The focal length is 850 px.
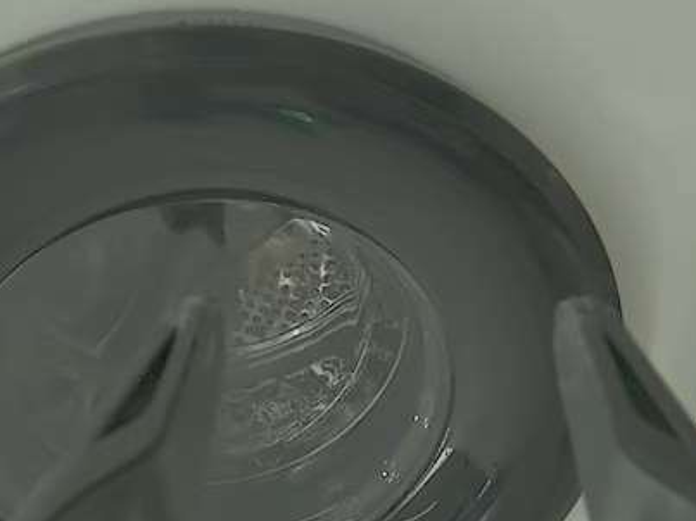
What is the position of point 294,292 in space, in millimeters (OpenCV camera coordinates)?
(-35, 19, 521)

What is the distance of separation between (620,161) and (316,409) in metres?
0.254

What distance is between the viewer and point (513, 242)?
0.440m

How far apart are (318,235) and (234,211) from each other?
0.053 m

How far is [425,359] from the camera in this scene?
54.1 cm

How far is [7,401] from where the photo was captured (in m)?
0.490

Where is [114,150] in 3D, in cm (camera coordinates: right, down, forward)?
(-10.7, -5.0, 38.7)

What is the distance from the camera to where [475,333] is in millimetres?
480

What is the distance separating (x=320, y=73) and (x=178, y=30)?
0.062 metres

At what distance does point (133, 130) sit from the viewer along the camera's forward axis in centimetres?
38.0

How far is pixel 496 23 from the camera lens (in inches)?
16.76

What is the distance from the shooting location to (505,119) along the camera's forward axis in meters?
0.411

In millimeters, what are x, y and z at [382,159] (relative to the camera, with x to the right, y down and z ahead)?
(15, -49, 409)

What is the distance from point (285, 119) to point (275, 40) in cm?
3.8

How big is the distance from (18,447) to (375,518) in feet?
0.784

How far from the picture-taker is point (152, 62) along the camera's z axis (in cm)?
35.7

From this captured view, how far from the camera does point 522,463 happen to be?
0.517 metres
